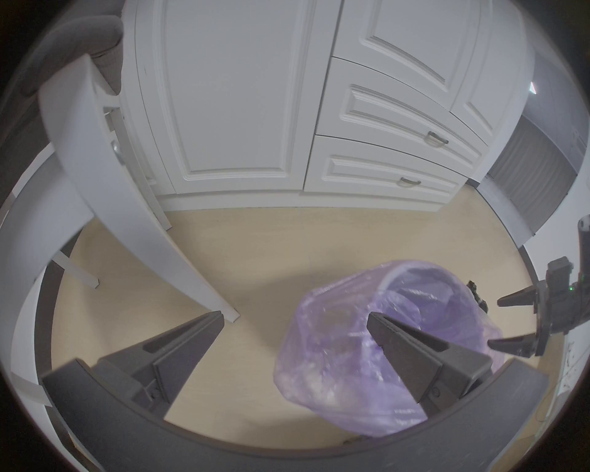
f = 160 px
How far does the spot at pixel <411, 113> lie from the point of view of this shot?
~0.294 m.
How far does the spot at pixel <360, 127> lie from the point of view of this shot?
~0.337 m.
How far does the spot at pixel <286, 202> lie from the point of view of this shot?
~0.536 m.
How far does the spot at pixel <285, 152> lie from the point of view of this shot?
~0.381 m.
